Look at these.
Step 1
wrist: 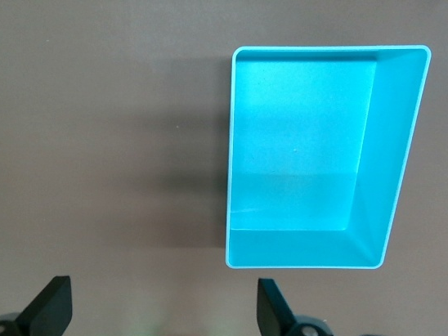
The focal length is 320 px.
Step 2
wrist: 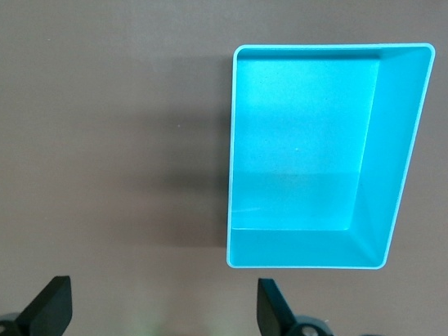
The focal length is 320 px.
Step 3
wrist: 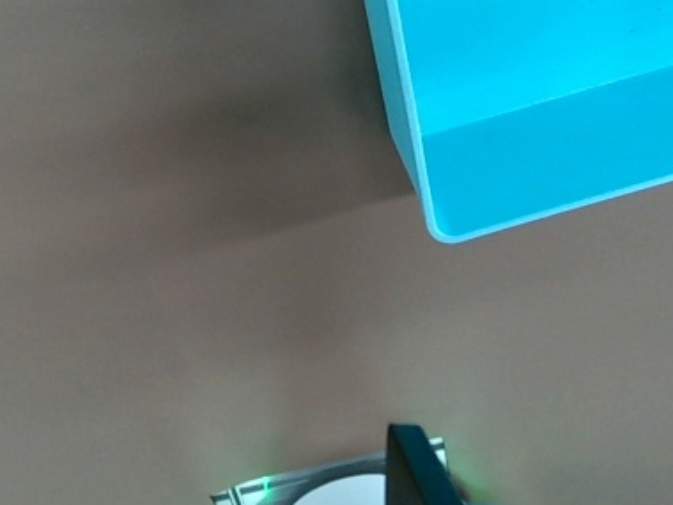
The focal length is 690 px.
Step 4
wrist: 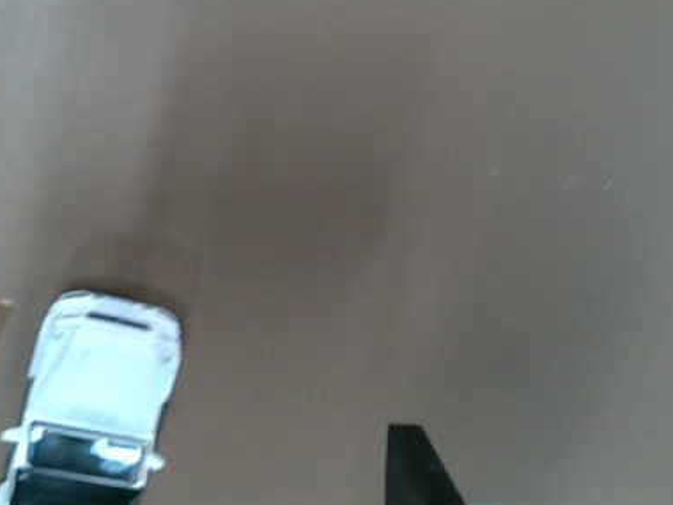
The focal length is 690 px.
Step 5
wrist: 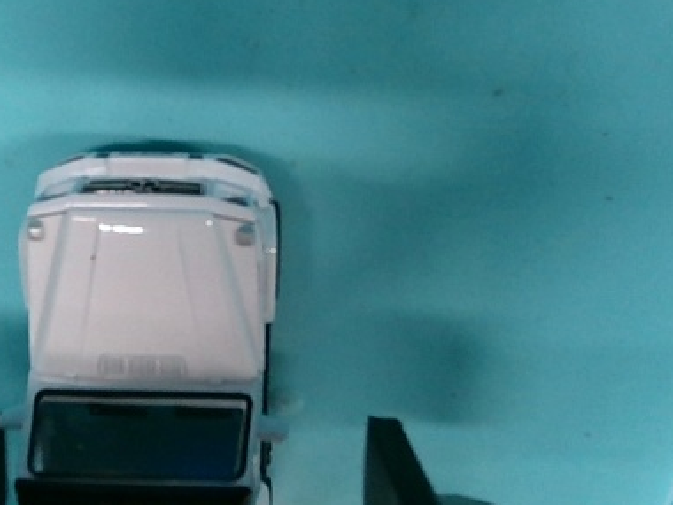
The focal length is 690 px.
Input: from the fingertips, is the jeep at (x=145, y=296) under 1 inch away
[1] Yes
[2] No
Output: 2
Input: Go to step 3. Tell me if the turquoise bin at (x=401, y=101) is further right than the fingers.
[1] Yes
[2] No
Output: 1
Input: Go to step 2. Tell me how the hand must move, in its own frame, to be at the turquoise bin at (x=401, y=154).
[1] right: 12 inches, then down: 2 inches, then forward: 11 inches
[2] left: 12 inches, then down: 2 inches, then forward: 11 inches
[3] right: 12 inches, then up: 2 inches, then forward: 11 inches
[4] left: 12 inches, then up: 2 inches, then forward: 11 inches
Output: 3
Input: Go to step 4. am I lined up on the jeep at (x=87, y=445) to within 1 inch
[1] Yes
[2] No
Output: 2
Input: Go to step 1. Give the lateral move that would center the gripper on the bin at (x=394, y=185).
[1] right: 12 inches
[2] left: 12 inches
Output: 1
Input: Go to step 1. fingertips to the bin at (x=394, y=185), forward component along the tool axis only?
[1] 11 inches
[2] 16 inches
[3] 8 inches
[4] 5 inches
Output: 1
